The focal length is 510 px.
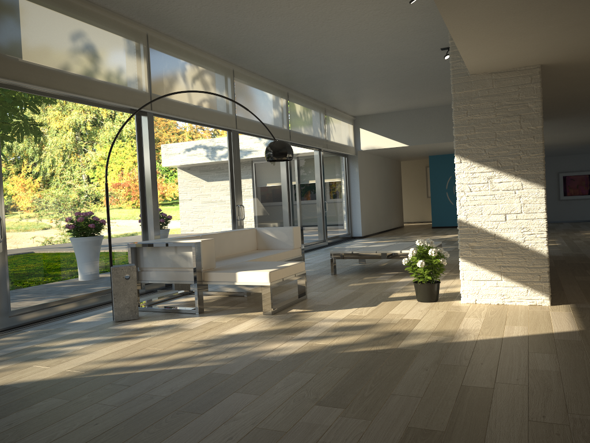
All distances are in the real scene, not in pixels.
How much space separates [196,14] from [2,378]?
410cm

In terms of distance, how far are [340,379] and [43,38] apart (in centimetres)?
397

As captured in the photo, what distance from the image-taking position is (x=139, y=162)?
5.87 metres

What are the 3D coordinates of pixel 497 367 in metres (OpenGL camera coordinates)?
(1.09, -0.82, -2.74)

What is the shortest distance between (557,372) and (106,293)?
4284 mm

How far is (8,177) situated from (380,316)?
11.0ft

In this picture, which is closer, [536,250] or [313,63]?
[536,250]

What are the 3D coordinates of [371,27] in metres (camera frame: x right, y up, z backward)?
(0.95, 2.30, -6.28)

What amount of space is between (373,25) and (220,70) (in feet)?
7.48

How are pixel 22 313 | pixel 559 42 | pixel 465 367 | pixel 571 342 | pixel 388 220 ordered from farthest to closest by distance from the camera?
pixel 388 220 → pixel 22 313 → pixel 559 42 → pixel 571 342 → pixel 465 367

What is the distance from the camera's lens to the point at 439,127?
39.1 ft

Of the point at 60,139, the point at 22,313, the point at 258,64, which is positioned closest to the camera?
the point at 22,313

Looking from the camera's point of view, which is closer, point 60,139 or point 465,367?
point 465,367

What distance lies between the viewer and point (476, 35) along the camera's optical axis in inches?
129

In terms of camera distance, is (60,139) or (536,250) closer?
(536,250)

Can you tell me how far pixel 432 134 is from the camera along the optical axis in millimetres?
11991

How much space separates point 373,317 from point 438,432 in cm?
206

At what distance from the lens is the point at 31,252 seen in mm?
4567

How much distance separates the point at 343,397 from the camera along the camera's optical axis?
2433mm

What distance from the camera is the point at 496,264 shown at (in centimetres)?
431

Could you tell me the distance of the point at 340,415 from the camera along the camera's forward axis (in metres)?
2.23

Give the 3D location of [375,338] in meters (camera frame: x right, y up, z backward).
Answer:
(0.54, -0.83, -3.44)

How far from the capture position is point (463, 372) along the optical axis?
2687 mm
